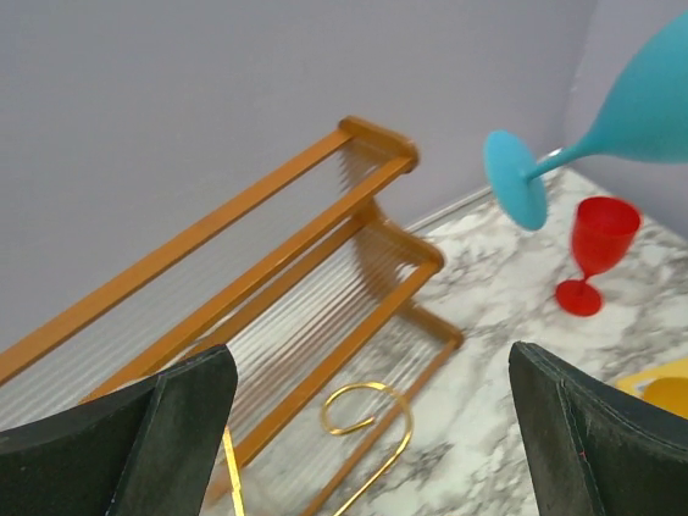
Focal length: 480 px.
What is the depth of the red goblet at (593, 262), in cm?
71.0
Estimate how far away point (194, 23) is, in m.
0.477
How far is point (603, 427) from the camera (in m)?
0.085
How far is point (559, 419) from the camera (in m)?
0.108
